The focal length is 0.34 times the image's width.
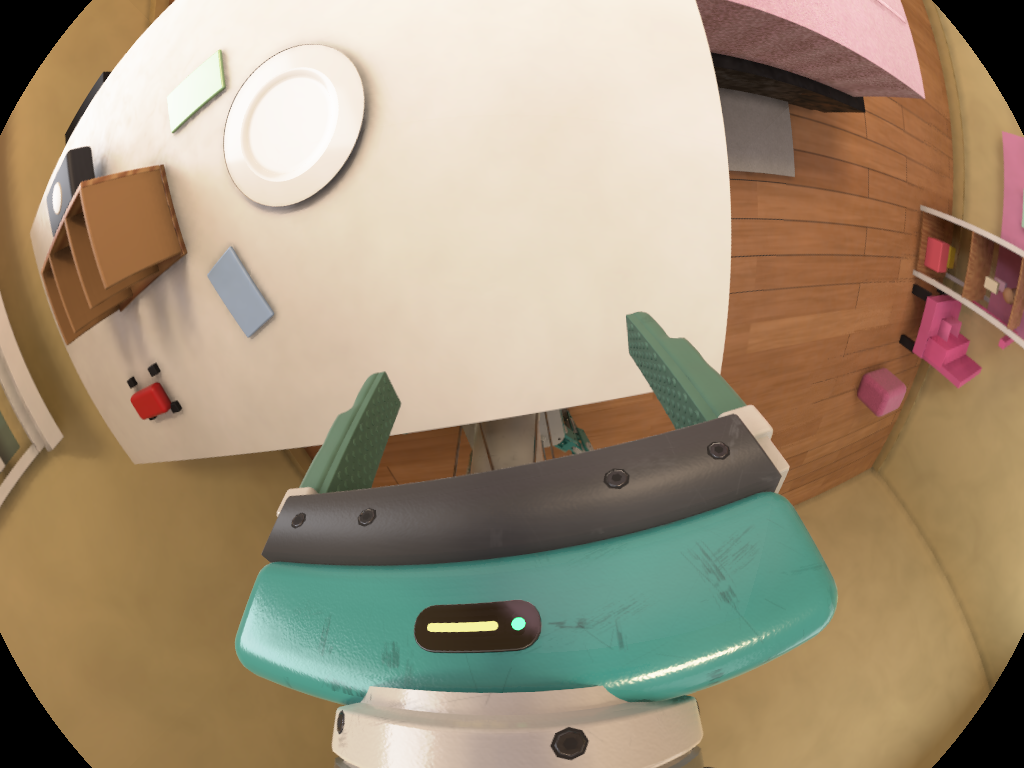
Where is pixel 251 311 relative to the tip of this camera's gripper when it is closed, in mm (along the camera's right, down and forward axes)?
(-297, -73, 157)

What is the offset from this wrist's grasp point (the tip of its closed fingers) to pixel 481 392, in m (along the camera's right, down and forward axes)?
(-0.031, 0.020, 0.230)

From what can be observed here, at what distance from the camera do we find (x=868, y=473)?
179.9 centimetres

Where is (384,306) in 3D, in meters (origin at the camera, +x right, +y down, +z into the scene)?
(-0.128, -0.078, 0.324)

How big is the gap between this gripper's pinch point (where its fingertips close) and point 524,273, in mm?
184

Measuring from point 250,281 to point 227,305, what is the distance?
0.054 metres

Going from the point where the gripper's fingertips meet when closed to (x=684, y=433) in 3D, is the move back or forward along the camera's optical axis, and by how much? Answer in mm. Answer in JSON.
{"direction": "back", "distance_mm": 90}

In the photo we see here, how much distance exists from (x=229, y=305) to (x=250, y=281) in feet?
0.167

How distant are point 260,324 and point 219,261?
0.094 m

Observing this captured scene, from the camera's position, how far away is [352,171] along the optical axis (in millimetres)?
248

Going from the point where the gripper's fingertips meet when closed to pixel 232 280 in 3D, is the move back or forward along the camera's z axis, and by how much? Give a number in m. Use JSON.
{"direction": "forward", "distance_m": 0.134}

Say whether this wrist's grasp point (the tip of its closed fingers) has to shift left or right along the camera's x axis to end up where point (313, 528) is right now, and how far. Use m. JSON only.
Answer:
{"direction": "left", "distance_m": 0.042}

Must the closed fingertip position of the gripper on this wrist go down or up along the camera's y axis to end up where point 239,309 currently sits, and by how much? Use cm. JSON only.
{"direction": "up", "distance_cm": 7.7}

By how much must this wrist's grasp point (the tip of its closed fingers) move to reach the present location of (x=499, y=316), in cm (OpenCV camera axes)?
(-1.0, -5.6, 18.1)

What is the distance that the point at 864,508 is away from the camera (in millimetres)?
1591

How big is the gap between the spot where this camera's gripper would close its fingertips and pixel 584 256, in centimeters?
19.7

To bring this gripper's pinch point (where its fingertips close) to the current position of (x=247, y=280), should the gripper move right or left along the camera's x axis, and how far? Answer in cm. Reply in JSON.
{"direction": "left", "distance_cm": 29.0}

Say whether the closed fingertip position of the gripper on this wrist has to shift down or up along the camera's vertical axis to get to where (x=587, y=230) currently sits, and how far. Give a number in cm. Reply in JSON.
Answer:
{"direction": "up", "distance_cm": 13.0}

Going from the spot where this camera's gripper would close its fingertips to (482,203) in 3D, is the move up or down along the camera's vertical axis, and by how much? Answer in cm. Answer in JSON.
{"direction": "up", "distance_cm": 14.9}

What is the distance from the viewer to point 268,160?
22.4 cm
